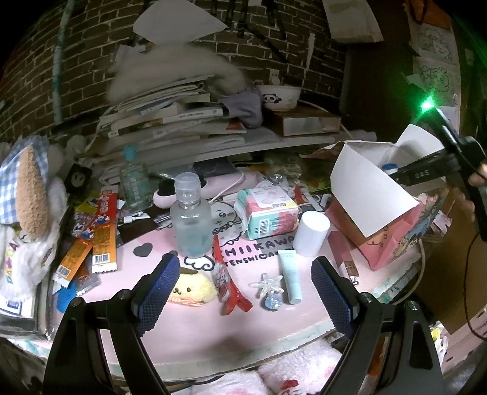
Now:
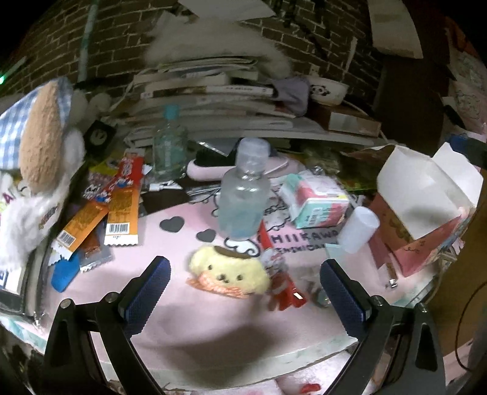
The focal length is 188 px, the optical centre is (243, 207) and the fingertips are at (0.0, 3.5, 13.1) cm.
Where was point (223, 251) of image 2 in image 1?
[179, 269]
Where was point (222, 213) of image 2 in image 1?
[178, 237]
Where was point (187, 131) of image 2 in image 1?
[147, 166]
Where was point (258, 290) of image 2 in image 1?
[205, 299]
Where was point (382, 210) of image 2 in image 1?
[340, 208]
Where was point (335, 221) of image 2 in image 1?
[290, 227]
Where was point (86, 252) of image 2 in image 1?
[80, 280]
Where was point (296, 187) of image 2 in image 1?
[244, 202]
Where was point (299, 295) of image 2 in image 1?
[244, 300]
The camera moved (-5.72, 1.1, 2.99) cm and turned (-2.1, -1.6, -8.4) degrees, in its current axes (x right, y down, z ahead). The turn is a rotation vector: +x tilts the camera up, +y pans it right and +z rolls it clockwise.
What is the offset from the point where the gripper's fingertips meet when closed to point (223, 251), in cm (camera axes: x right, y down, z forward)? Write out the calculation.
Same point in image 1: (179, 269)
Lens distortion: too large to triangulate
Depth ≈ 15.8 cm
Right of the camera = (x - centre x) * depth / focal length = (223 - 243) * 15.8 / 188 = -1.7 cm
Down from the camera = (y - centre y) * depth / focal length = (251 - 207) * 15.8 / 188 = 3.7 cm
From the fingertips = (right, down, depth) - fingertips = (-1.7, 3.7, 15.8) - (0.0, 3.5, 13.1) = (-1.7, 0.2, 2.7) cm
Is that point where the fingertips would close? no
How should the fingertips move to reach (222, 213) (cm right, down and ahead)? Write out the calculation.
Same point in image 1: (178, 237)
Lens distortion: too large to triangulate
Depth ≈ 18.7 cm
Right of the camera = (x - centre x) * depth / focal length = (222 - 243) * 18.7 / 188 = -2.1 cm
Down from the camera = (y - centre y) * depth / focal length = (213 - 207) * 18.7 / 188 = 0.6 cm
From the fingertips = (right, down, depth) - fingertips = (-2.1, 0.6, 18.7) - (0.0, 3.5, 13.1) = (-2.1, -2.9, 5.6) cm
Is that point where the fingertips would close? no
